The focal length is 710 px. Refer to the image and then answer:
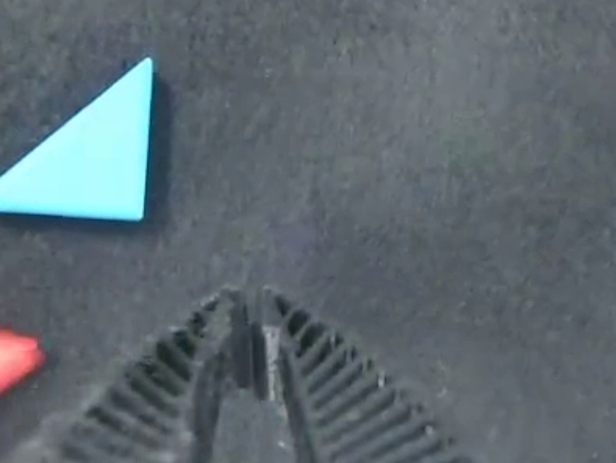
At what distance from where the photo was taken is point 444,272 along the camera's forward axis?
0.169 meters

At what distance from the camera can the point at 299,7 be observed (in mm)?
162

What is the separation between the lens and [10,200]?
0.142 meters

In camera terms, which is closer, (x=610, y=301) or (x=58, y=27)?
(x=58, y=27)

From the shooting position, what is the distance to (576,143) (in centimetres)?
17.5

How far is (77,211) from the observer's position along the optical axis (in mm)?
146

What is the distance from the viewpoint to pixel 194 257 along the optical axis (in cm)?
15.9

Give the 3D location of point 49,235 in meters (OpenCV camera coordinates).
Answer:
(-0.056, 0.001, 0.153)

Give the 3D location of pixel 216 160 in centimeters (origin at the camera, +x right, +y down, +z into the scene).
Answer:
(-2.1, -1.6, 15.9)

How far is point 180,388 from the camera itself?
10.2 cm

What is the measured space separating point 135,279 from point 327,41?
0.228 feet

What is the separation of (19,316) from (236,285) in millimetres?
47

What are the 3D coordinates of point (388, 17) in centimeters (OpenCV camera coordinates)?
(1.9, -5.0, 16.6)

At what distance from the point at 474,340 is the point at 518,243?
0.085 ft

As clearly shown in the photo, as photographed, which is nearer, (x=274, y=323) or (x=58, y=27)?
(x=274, y=323)

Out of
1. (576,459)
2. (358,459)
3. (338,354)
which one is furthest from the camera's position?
(576,459)

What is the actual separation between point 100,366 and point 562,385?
4.30 inches

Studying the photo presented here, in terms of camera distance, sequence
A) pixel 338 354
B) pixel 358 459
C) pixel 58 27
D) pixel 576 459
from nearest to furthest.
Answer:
pixel 358 459 < pixel 338 354 < pixel 58 27 < pixel 576 459

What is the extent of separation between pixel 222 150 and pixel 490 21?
0.072 m

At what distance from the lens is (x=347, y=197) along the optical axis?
0.541 feet

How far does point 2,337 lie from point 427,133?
0.343ft

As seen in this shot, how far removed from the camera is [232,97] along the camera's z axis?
0.523ft

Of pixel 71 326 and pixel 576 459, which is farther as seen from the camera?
pixel 576 459
